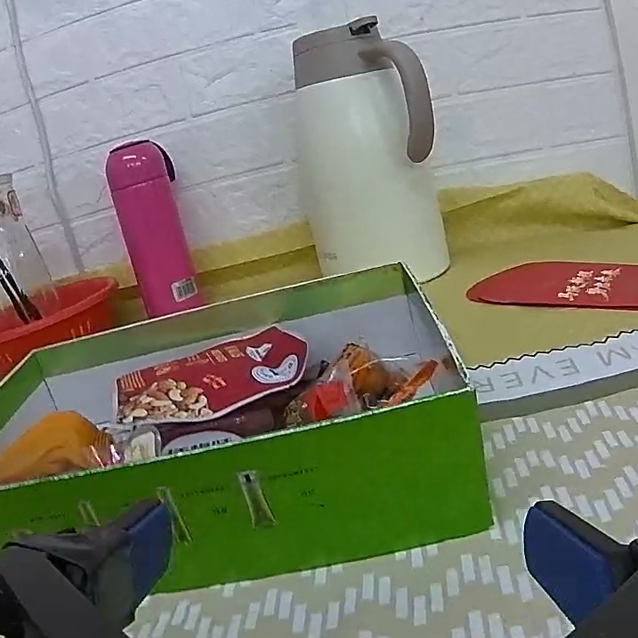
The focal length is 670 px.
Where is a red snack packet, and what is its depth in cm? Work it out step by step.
Position in the image: (203, 385)
Endpoints: (115, 413), (307, 352)
Size in pixels = sqrt((307 - 115)^2 + (413 - 352)^2) = 201 px
Actual size ≈ 10.7 cm
Depth = focal length * actual size / size in pixels = 670 * 10.7 / 201 = 35.7 cm
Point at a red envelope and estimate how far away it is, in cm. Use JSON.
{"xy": [528, 285], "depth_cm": 54.7}
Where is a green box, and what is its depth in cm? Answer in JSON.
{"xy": [391, 478], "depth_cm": 25.9}
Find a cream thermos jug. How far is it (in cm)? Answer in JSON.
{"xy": [360, 88], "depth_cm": 57.7}
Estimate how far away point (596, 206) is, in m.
0.68
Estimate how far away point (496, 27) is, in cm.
65.7
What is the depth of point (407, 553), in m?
0.27
